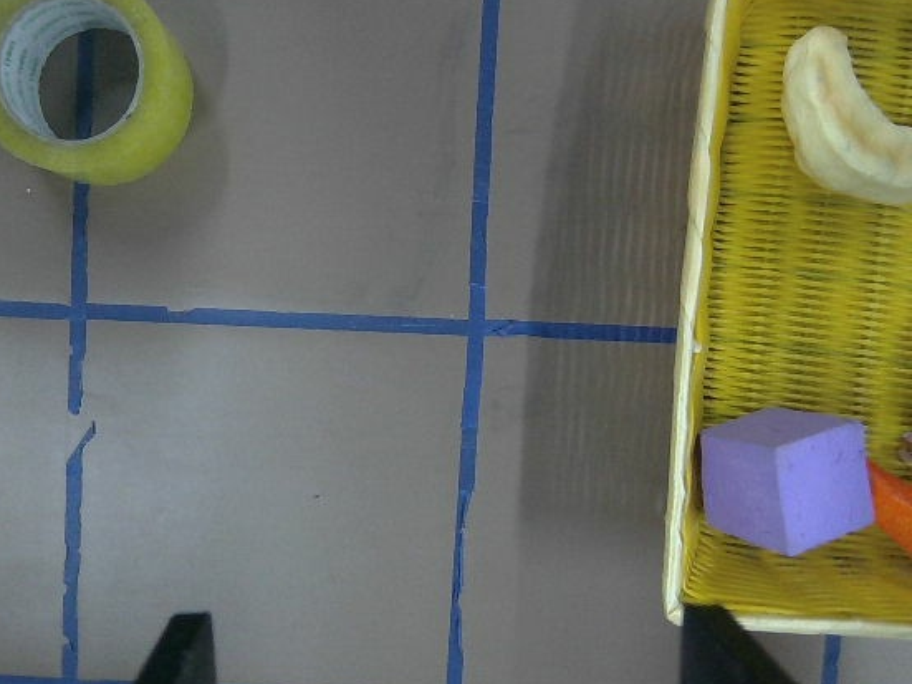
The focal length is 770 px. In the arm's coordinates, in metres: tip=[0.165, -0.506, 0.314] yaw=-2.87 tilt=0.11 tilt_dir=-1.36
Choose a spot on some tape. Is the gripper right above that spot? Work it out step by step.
Tape: at (53, 4)
Going straight down, the gripper lands at: (407, 446)
Error right in the picture ≈ -0.189 m
Error up in the picture ≈ 0.253 m
Picture right, in the arm's axes = (cos(yaw), sin(yaw)) = (cos(-2.87), sin(-2.87)) = (-0.963, -0.268)
Picture up, in the arm's axes = (-sin(yaw), cos(yaw)) = (0.268, -0.963)
Move = error right × picture right + error up × picture up = -0.189 × (-0.963, -0.268) + 0.253 × (0.268, -0.963) = (0.250, -0.193) m
Goal = tip + move = (0.165, -0.506) + (0.250, -0.193) = (0.415, -0.699) m
Distance to move = √(0.250² + (-0.193)²) = 0.316 m
Lined up (within 0.02 m)? 0.316 ≥ 0.02, so no
